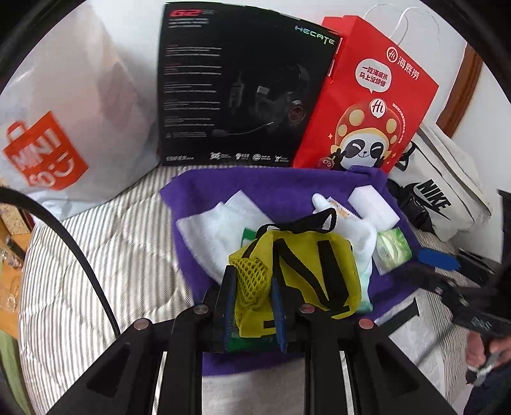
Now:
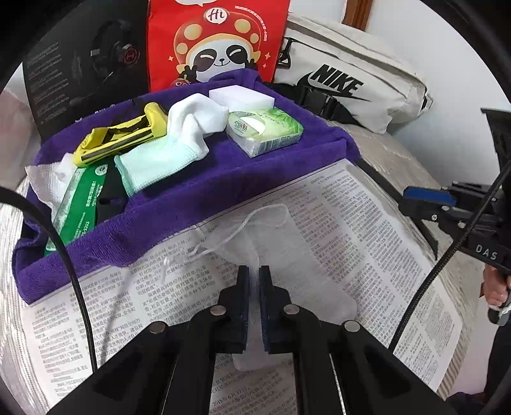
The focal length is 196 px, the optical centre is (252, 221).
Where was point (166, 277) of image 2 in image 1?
hidden
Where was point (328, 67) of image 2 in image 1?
[432, 183]
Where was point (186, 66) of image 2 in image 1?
[338, 149]
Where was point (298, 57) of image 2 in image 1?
[414, 164]
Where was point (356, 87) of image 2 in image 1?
[445, 206]
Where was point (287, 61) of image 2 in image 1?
[405, 163]
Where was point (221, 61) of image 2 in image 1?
[364, 153]
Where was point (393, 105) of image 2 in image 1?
[464, 226]
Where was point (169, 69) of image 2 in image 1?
[325, 146]
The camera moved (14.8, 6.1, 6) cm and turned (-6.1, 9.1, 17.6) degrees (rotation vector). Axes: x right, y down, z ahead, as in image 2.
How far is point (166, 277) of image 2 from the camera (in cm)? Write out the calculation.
Same point in image 1: hidden, so can't triangulate
Depth ≈ 11.5 cm
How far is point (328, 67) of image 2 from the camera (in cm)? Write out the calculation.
Same point in image 1: (432, 183)
Lens distortion: too large to triangulate
Depth ≈ 25.1 cm
